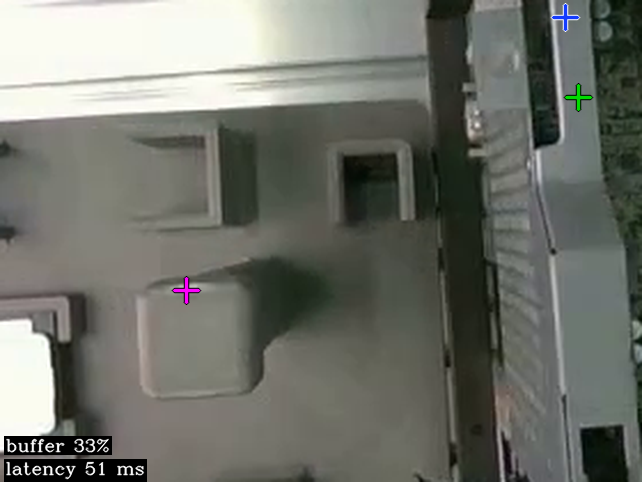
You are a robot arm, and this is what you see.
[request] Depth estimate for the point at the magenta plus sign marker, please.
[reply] 0.232 m.
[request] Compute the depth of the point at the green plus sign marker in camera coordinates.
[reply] 0.214 m.
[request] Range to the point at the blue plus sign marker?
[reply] 0.214 m.
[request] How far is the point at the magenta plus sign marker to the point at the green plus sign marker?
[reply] 0.108 m.
